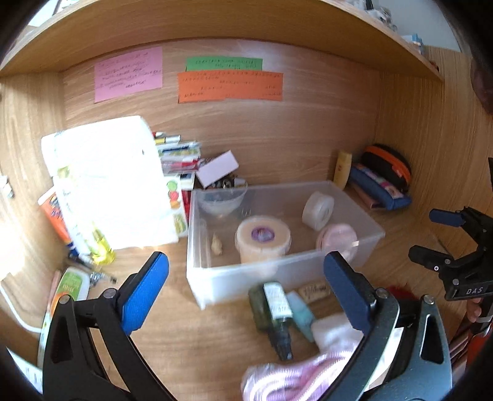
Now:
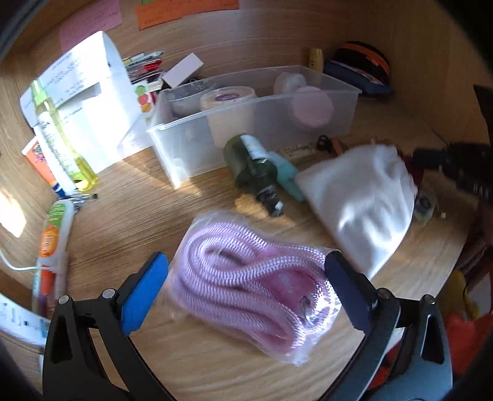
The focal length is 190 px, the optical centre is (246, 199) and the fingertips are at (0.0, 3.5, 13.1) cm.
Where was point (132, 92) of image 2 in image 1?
[163, 185]
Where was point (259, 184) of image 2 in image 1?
[277, 336]
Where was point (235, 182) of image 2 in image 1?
[256, 322]
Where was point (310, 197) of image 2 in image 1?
[319, 345]
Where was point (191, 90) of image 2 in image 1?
[223, 194]
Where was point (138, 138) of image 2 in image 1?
[163, 232]
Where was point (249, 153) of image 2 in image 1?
[271, 310]
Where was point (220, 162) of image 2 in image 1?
[244, 295]
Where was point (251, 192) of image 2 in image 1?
[269, 337]
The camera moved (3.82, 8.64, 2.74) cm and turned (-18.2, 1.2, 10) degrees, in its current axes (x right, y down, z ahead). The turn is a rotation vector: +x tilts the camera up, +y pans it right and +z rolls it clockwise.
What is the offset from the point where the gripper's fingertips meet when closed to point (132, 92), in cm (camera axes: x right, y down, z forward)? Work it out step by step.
In image 1: (163, 185)
Lens distortion: too large to triangulate
Depth: about 20.9 cm
Right of the camera: about -16.9 cm
Down from the camera: about -15.7 cm
Offset = (right, down, depth) - fingertips = (-16.9, -15.7, 20.9) - (0.0, 3.5, 13.1) = (-16.9, -19.2, 7.8) cm
Would closing now pinch that exact spot? no
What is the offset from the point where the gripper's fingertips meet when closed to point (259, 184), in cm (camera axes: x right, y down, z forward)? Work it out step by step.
In image 1: (277, 336)
Lens distortion: too large to triangulate
Depth: about 15.4 cm
Right of the camera = (x - centre x) * depth / focal length = (259 - 246) * 15.4 / 190 = 1.1 cm
Down from the camera = (y - centre y) * depth / focal length = (184 - 199) * 15.4 / 190 = -1.2 cm
Offset = (right, down, depth) - fingertips = (1.1, -1.2, 15.4) - (0.0, 3.5, 13.1) = (1.1, -4.7, 2.3) cm
Would closing now pinch that exact spot? no
